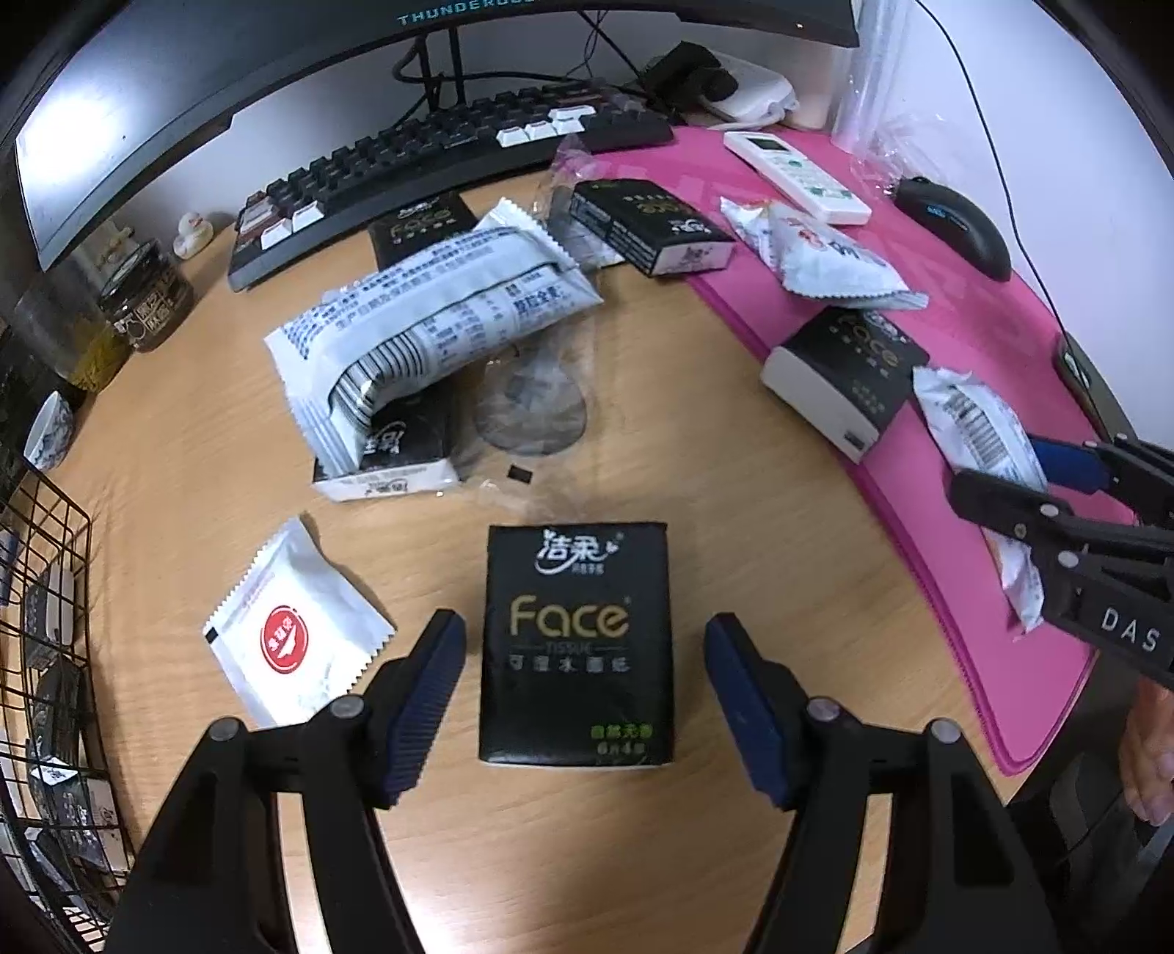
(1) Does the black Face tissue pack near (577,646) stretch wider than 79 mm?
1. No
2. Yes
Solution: 1
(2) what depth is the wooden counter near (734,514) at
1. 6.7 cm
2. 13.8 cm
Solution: 2
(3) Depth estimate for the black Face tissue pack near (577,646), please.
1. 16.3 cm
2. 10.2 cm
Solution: 2
